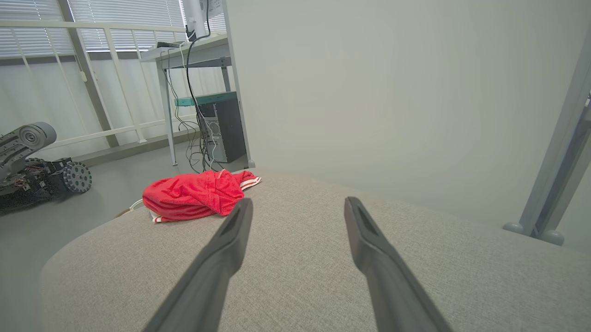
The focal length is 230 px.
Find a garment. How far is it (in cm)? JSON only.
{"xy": [187, 196], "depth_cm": 38.4}
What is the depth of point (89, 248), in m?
0.367
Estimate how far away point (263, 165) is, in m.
1.058
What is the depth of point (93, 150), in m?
2.139
